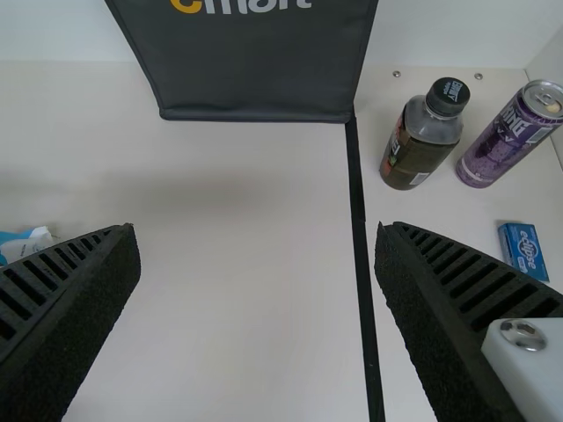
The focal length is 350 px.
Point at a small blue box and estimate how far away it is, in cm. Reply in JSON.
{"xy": [519, 237], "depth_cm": 44.4}
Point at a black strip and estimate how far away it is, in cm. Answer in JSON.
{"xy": [376, 404], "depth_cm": 38.1}
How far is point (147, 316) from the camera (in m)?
0.417
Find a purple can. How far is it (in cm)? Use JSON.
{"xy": [532, 114], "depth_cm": 36.6}
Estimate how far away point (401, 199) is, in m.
0.487
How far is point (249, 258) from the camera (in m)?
0.448
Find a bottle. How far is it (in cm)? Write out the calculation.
Position in the image: (427, 132)
Endpoints: (399, 120), (453, 147)
Apparent size = √((453 − 399)² + (147 − 120)²) = 60 px
Actual size ≈ 6.8 cm
Distance = focal length × actual size ÷ apparent size = 350 × 6.8 ÷ 60 = 39.7 cm
